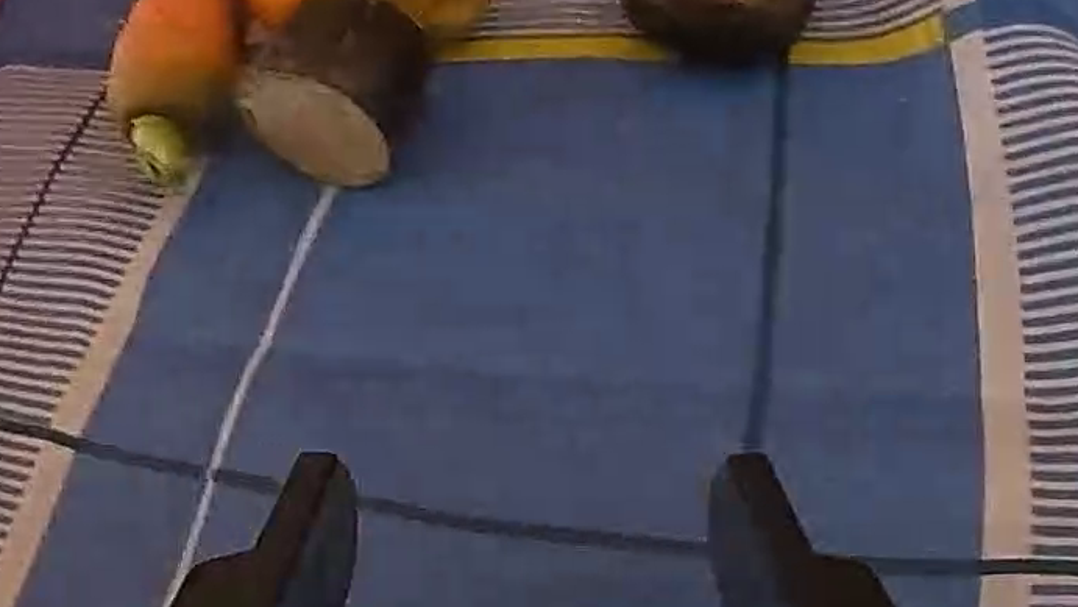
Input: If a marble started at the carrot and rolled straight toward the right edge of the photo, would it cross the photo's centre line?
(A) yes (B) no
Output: A
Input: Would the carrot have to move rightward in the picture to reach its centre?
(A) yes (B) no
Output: A
